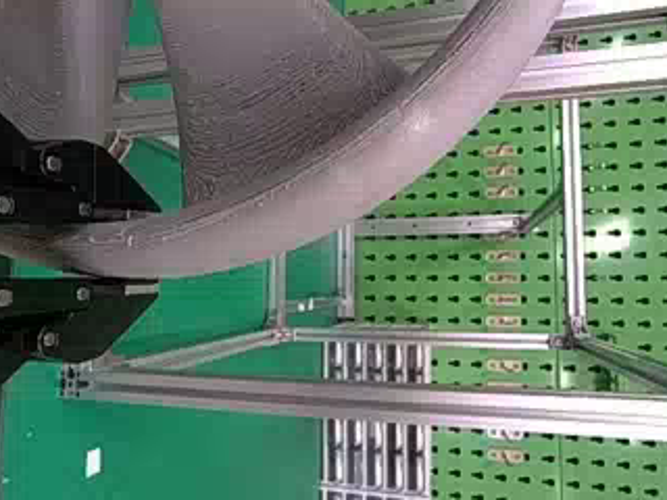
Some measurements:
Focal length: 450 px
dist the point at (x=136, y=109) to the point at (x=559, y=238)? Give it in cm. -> about 94.8 cm
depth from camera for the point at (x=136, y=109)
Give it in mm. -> about 345 mm
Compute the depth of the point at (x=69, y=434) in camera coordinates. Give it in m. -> about 0.326 m
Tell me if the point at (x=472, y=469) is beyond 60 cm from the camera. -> yes
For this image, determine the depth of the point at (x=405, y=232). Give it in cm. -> about 110.0 cm
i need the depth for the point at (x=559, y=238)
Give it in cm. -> about 101.5 cm
